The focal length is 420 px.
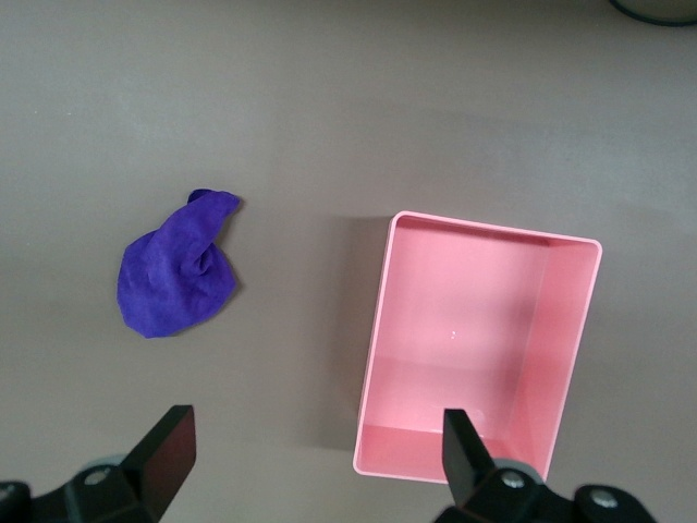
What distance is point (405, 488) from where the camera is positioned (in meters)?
0.624

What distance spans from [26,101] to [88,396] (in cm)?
39.7

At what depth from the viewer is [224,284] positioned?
0.555 m

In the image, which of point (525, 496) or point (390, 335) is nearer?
point (525, 496)

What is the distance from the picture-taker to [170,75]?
523mm

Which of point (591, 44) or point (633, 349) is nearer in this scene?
point (591, 44)

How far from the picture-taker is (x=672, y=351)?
600mm

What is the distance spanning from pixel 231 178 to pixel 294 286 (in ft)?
0.537

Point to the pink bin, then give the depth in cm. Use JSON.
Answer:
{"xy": [370, 360], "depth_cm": 51.5}

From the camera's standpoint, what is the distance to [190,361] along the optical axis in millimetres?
585

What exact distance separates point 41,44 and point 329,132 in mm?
367

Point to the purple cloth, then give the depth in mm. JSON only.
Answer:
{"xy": [176, 270], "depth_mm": 527}

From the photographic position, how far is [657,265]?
0.578 metres

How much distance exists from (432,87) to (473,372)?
0.388 metres

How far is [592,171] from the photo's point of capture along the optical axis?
1.823ft

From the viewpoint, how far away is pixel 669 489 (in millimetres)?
635

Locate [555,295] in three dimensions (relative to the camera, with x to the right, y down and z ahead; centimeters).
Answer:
(26.4, 4.2, 54.0)

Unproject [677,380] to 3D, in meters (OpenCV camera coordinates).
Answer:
(0.475, 0.171, 0.607)
